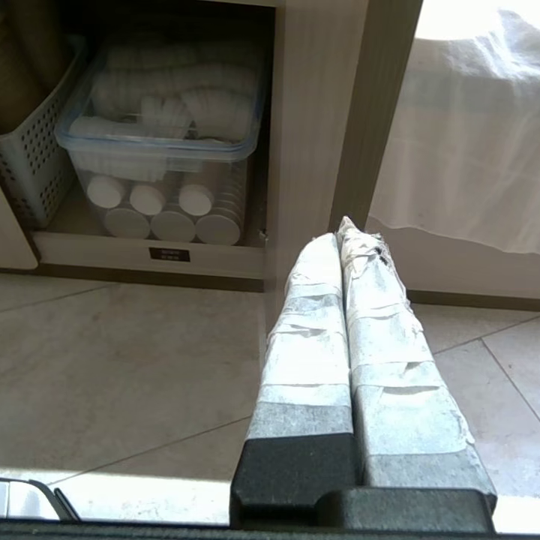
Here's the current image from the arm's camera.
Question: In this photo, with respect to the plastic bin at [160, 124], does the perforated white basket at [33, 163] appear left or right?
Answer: left

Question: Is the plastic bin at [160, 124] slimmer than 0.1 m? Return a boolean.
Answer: false

